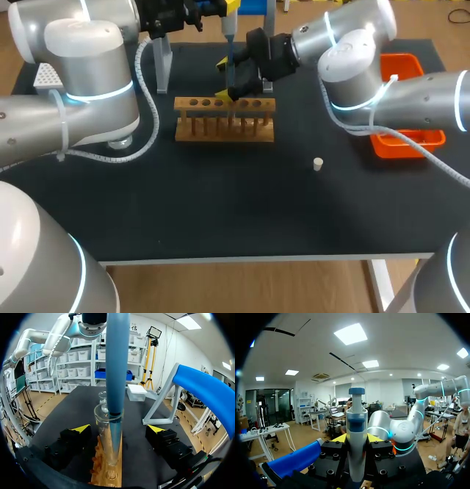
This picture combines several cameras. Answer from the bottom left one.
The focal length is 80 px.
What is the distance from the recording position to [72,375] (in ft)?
5.563

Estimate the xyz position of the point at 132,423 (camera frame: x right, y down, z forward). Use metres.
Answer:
(0.055, 0.104, 0.316)

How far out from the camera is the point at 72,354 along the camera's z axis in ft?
4.721

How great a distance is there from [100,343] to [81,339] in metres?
0.544

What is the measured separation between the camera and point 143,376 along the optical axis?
1.613 metres

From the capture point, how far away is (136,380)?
1826 millimetres

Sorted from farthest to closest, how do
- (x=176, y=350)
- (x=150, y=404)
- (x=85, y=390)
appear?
1. (x=176, y=350)
2. (x=85, y=390)
3. (x=150, y=404)

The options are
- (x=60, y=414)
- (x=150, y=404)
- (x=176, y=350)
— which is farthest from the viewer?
(x=176, y=350)

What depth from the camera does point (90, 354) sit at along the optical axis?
1.622 m

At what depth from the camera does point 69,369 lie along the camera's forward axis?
160.8cm

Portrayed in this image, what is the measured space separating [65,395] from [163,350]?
10.846ft

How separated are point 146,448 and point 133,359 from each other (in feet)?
5.372

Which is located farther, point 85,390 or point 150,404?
point 85,390

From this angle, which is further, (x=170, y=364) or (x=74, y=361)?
(x=170, y=364)

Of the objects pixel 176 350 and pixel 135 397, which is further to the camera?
pixel 176 350

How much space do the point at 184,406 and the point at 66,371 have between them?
307.7 centimetres

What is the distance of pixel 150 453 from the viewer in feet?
0.622

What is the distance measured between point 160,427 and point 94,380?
175.7 centimetres

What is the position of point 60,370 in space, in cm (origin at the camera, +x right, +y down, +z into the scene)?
(-158.7, -76.5, 154.4)

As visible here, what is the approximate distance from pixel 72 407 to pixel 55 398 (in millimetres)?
2103

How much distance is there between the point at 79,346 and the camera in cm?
137.2

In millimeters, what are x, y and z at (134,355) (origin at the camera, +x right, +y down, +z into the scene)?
(314, -913, 1414)

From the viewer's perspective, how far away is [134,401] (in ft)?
1.560
